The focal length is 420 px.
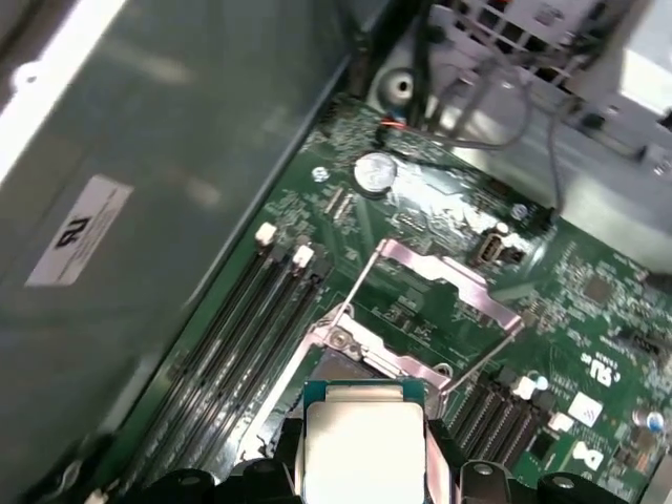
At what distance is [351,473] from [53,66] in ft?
0.471

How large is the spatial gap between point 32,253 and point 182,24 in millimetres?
60

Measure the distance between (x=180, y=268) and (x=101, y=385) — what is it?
0.190 ft

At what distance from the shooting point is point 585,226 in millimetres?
217

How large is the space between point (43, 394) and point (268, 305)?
3.77 inches

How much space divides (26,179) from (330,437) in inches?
4.74

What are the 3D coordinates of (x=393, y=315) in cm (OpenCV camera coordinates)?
(2.8, 2.8, 20.3)

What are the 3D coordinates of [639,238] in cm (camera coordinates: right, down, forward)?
(16.0, -1.0, 21.6)

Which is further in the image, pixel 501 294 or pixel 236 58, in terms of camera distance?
pixel 501 294

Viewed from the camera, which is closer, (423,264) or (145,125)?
(145,125)

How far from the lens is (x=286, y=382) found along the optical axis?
20.0cm

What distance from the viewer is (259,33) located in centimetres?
12.4

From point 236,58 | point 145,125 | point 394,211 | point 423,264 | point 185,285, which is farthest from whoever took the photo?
point 394,211

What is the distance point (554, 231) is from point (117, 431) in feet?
0.777

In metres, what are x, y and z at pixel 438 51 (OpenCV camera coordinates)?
(0.058, -0.115, 0.232)

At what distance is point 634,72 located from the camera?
127 mm

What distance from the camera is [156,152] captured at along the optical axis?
11.1cm

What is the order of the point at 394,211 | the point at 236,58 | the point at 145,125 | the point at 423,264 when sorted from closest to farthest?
1. the point at 145,125
2. the point at 236,58
3. the point at 423,264
4. the point at 394,211

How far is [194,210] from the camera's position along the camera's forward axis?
152 millimetres

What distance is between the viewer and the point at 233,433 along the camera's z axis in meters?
0.199

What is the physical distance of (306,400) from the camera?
15.2 cm

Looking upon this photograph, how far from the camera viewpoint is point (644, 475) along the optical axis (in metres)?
0.193

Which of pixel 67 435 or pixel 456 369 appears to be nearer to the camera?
pixel 67 435
